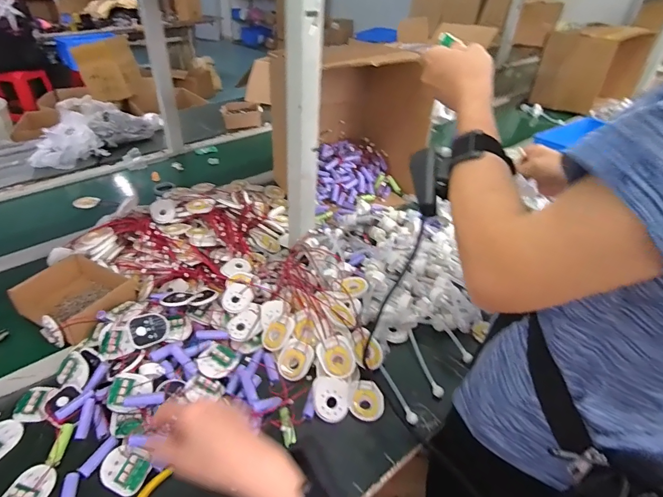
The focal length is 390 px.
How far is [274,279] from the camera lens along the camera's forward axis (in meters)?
0.695

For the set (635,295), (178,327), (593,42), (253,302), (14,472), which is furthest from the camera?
(593,42)

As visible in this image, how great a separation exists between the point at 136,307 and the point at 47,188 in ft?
2.459

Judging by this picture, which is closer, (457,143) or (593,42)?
(457,143)

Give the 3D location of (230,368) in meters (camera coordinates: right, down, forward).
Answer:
(-0.150, 0.175, 0.557)

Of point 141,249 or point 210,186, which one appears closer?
point 141,249

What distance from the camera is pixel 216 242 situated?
0.742 meters

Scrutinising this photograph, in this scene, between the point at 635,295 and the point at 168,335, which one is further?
the point at 168,335

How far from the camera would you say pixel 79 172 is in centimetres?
111.0

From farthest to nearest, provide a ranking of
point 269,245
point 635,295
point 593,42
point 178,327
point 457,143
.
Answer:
point 593,42
point 269,245
point 178,327
point 457,143
point 635,295

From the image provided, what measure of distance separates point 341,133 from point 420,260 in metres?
0.531

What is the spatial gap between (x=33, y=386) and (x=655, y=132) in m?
0.725

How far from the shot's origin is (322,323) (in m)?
0.591

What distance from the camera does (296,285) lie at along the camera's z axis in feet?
2.138

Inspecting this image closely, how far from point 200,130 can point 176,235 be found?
3.927ft

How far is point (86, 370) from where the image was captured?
535mm

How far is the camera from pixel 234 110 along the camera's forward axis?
1467mm

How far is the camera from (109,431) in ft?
1.567

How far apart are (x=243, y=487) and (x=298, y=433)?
16.8 cm

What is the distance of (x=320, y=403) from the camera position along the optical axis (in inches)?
20.67

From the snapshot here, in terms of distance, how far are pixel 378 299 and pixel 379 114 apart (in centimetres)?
65.3

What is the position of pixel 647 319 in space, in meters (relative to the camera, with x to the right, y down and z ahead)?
(0.247, 0.056, 0.334)

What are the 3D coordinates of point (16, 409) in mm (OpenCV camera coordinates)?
(-434, 221, 493)
